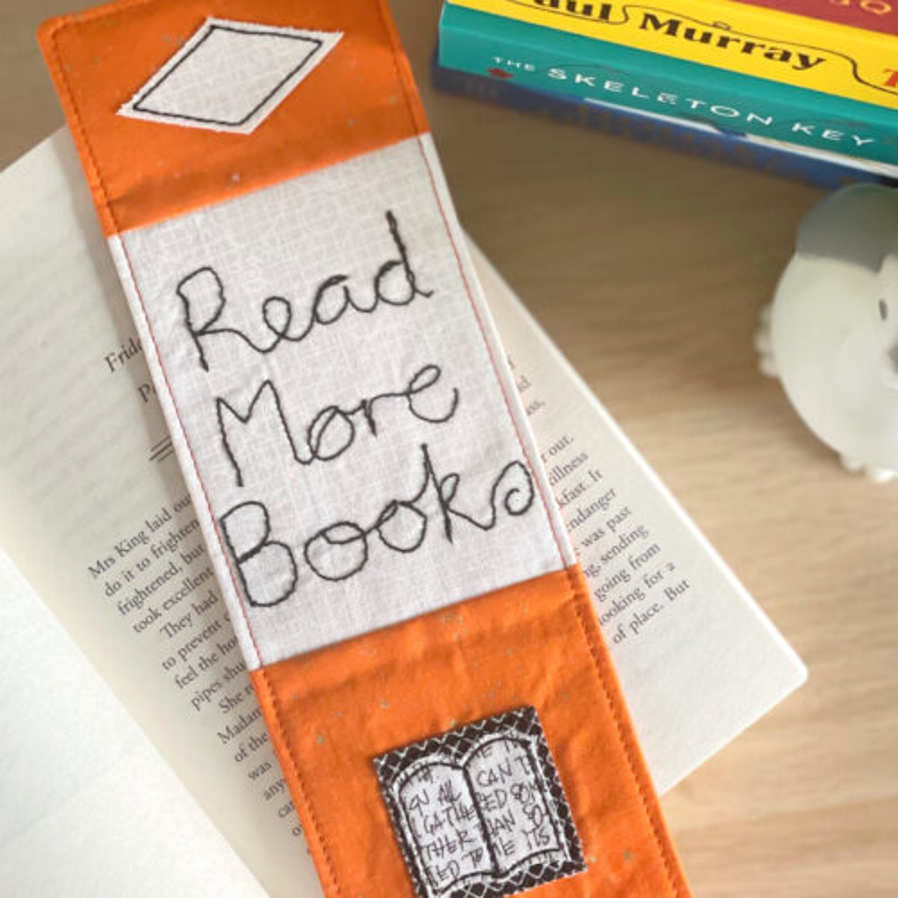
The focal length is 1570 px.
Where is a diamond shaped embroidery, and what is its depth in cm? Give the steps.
Position in the image: (230, 76)
Edges: (119, 114), (342, 35)
Size in the image = √((342 - 119)² + (114 - 35)²) = 237 px
True size ≈ 4.4 cm
Depth = focal length · true size / size in the image = 1570 · 4.4 / 237 = 29.1 cm
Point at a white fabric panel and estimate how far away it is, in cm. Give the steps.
Position in the image: (342, 370)
Edges: (270, 187), (413, 615)
Size in the image = √((413 - 270)² + (615 - 187)²) = 451 px
True size ≈ 8.4 cm
Depth = focal length · true size / size in the image = 1570 · 8.4 / 451 = 29.2 cm
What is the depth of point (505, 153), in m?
0.310
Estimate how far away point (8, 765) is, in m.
0.280
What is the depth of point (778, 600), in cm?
31.4
